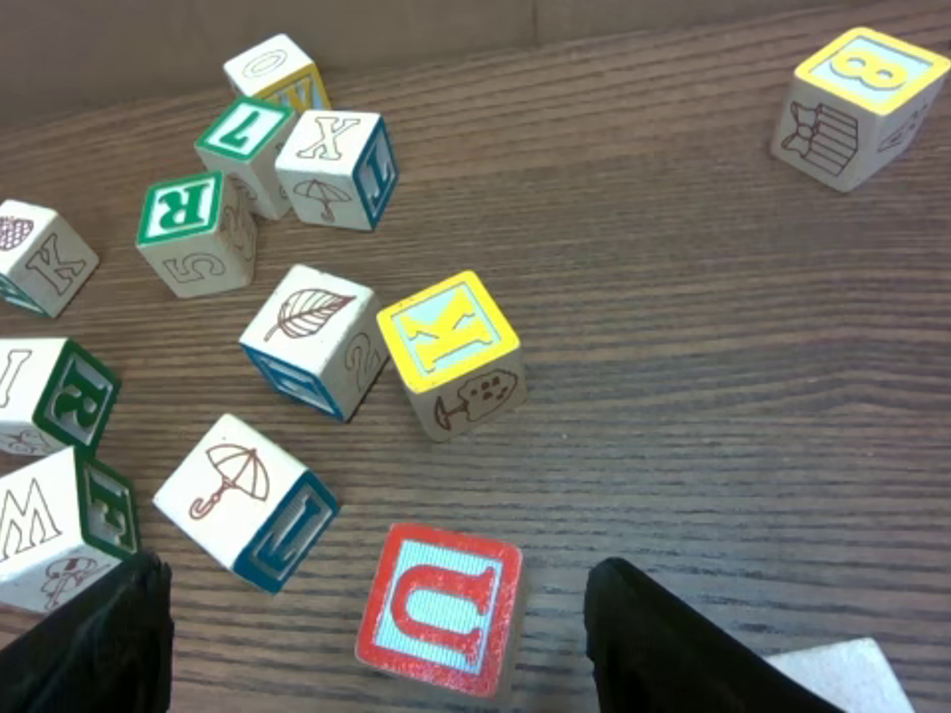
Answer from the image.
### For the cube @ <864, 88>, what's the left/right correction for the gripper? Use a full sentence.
Seen from the wrist camera, the cube @ <864, 88> is offset from the fingertips by 13.1 cm to the right.

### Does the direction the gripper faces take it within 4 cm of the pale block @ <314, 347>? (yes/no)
yes

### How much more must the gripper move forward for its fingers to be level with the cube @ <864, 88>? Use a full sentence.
Ignoring sideways offset, the cube @ <864, 88> is ahead of the fingertips along the gripper's axis by 12.3 cm.

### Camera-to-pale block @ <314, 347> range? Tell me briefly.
The camera depth at the pale block @ <314, 347> is 17.4 cm.

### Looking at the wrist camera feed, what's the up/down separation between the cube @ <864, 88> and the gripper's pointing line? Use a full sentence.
The up/down offset of the cube @ <864, 88> from the tool axis, in the tool frame, is 6.5 cm up.

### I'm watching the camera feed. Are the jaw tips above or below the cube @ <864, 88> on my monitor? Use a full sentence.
In the photo, the jaw tips are below the cube @ <864, 88>.

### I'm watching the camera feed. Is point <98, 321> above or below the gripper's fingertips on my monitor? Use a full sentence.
Point <98, 321> appears above the gripper's fingertips in the image.

